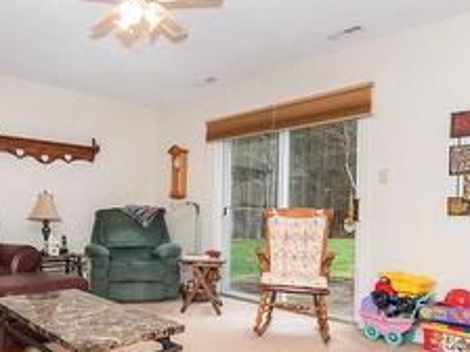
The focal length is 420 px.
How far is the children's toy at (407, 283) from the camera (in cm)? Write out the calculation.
Opposite edges: (379, 278), (434, 287)
Real size ≈ 40.2 cm
Apparent size = sqrt((434 - 379)^2 + (287 - 278)^2) = 56 px
Distance from the camera = focal length * real size / apparent size = 420 * 40.2 / 56 = 301.5 cm
